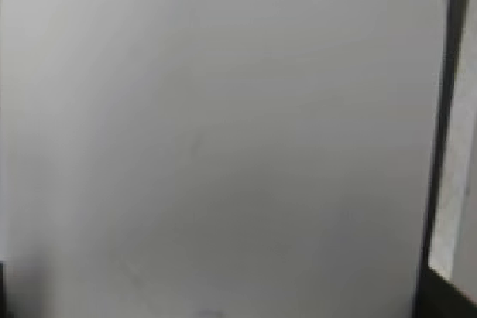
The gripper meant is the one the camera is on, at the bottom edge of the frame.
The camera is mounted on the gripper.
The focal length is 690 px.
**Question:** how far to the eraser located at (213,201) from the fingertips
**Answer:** 32 millimeters

